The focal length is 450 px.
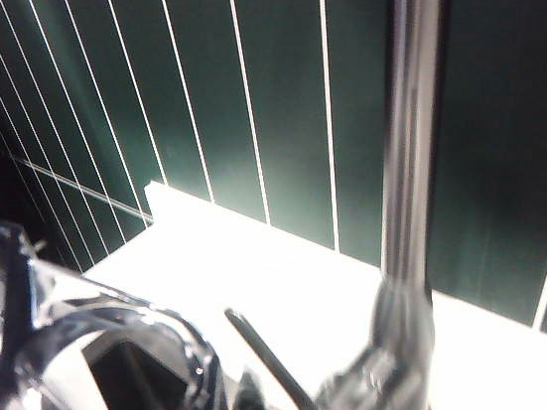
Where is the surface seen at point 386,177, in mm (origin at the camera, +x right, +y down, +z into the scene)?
(53, -13, 212)

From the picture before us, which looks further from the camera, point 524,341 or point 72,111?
point 72,111

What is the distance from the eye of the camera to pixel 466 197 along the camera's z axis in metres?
0.29

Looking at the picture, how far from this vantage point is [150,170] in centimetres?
52.6

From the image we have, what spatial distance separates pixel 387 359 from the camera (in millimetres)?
262

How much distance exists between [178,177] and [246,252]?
0.12 metres

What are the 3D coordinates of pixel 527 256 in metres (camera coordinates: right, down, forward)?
(0.156, 0.032, 0.281)

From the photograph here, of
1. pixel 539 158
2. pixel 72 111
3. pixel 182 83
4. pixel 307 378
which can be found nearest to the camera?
pixel 539 158

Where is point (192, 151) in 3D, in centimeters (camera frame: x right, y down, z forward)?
(-8.2, -5.4, 45.2)

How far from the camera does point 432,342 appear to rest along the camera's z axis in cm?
26.6

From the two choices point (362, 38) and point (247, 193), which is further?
point (247, 193)

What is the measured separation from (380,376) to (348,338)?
131 millimetres

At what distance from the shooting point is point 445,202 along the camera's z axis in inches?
11.73

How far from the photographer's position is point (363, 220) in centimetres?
35.1

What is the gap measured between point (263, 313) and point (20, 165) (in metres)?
0.62

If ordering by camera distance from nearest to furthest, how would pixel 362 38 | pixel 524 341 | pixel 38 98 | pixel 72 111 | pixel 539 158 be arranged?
pixel 539 158 → pixel 362 38 → pixel 524 341 → pixel 72 111 → pixel 38 98

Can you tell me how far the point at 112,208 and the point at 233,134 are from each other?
0.33 m

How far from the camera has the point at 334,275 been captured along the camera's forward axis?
1.301 ft

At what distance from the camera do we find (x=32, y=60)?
57.4cm

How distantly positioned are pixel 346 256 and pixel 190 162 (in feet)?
0.62

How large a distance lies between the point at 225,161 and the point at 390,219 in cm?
23.2

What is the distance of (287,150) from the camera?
14.36 inches

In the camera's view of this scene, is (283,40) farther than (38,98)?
No
